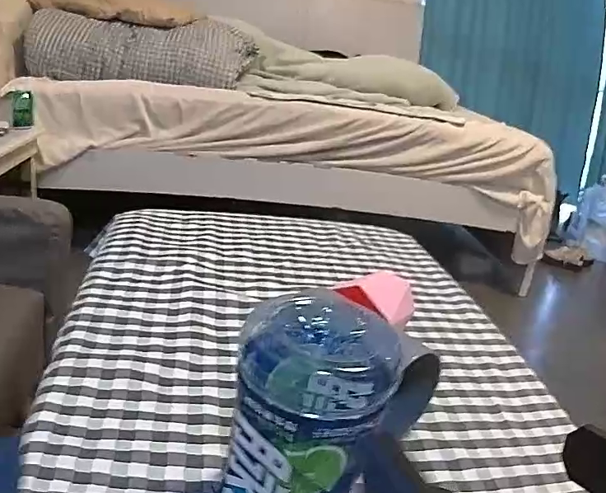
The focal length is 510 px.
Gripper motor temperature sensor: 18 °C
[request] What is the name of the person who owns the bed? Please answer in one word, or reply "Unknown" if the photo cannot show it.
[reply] Unknown
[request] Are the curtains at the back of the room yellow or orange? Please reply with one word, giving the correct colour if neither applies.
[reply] Teal
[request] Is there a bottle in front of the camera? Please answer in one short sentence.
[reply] Yes, there is a bottle in front of the camera.
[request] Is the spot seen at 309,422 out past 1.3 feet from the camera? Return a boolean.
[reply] False
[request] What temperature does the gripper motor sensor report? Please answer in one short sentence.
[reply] The gripper motor sensor reports 18 °C.
